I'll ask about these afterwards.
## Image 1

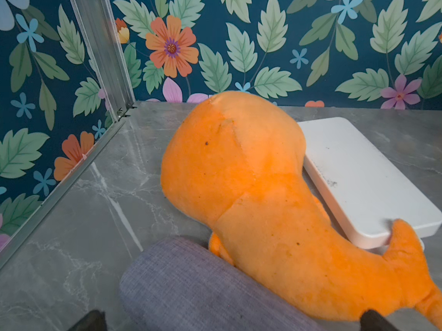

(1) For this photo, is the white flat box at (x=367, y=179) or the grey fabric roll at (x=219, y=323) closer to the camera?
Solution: In this photo, of the white flat box at (x=367, y=179) and the grey fabric roll at (x=219, y=323), the one closer to the camera is the grey fabric roll.
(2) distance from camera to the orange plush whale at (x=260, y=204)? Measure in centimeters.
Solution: By my estimate, the orange plush whale at (x=260, y=204) is 17.4 cm from the camera.
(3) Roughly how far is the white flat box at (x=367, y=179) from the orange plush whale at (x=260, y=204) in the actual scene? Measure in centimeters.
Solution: Measured point to point, the white flat box at (x=367, y=179) and the orange plush whale at (x=260, y=204) are 9.4 cm apart.
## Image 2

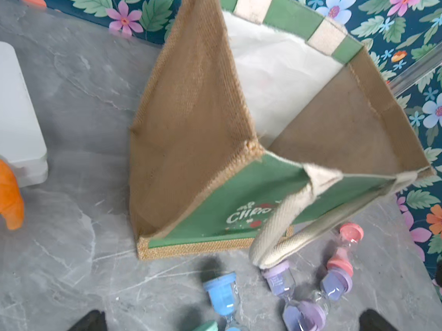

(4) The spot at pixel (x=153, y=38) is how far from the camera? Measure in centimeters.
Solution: Measured from the camera, the spot at pixel (x=153, y=38) is 50.3 cm away.
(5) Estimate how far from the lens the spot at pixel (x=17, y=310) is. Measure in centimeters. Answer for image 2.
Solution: Along the camera's viewing axis, the spot at pixel (x=17, y=310) is 24.6 cm out.
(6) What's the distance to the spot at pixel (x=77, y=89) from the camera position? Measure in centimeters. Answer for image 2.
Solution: The image puts the spot at pixel (x=77, y=89) at a depth of 37.8 cm.
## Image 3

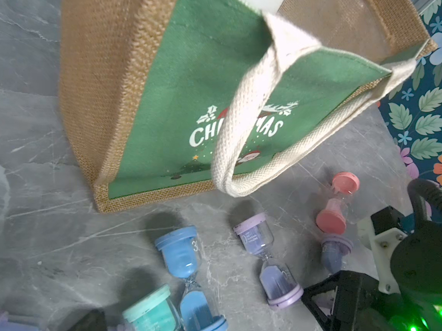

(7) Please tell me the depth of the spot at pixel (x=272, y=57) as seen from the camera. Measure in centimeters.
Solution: Looking through the camera, the spot at pixel (x=272, y=57) is about 11.1 cm away.
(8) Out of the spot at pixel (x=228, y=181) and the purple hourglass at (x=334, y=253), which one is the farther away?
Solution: Looking at the spot at pixel (x=228, y=181) and the purple hourglass at (x=334, y=253), the one further back is the purple hourglass at (x=334, y=253).
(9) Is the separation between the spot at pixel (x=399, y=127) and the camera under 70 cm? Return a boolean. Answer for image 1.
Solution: True
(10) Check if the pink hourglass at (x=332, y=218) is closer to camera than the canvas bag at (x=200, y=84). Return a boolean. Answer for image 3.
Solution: False
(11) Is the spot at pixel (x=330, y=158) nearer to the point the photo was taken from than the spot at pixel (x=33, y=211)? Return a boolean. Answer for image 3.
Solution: False
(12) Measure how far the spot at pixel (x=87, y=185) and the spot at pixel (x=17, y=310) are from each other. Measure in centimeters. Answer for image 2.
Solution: Going straight from the spot at pixel (x=87, y=185) to the spot at pixel (x=17, y=310) covers 13.3 cm.
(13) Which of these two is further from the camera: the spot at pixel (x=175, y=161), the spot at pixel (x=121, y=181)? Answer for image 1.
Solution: Of the spot at pixel (x=175, y=161) and the spot at pixel (x=121, y=181), the one sitting further away is the spot at pixel (x=121, y=181).
